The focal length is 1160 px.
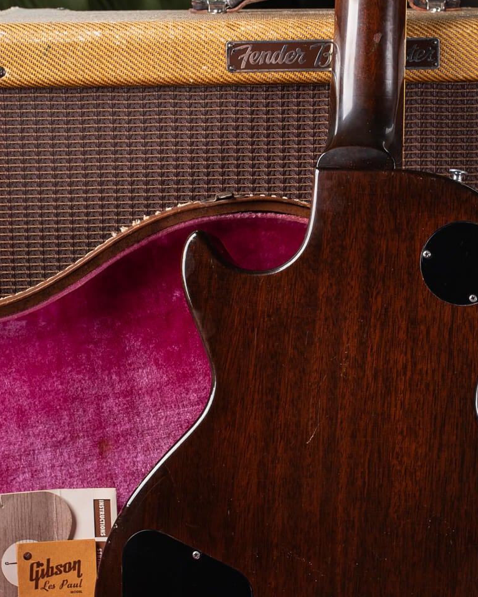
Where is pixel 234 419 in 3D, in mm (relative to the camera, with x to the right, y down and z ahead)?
(-3, 74, 707)

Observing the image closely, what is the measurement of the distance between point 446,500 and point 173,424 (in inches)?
11.8

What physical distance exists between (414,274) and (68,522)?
39 cm

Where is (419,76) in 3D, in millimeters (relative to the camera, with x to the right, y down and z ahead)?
(144, -178, 926)

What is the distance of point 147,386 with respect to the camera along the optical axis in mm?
914

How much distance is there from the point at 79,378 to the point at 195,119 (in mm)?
237

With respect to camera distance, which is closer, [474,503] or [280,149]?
[474,503]

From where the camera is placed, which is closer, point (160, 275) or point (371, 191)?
point (371, 191)

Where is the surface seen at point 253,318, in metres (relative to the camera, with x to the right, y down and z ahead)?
(0.01, 0.01, 0.70)

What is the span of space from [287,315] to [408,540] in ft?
0.50

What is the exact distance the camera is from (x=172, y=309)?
2.92 feet

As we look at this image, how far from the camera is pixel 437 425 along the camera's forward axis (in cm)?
69

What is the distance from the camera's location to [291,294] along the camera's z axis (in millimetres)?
699

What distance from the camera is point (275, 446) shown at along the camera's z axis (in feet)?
2.30

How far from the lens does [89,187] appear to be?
99 centimetres

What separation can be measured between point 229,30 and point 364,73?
22cm

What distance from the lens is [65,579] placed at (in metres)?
0.92

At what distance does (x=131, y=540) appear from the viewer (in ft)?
2.37

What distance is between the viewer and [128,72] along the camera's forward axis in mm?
950

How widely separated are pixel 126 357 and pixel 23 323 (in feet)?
0.27

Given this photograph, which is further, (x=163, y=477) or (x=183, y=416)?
(x=183, y=416)
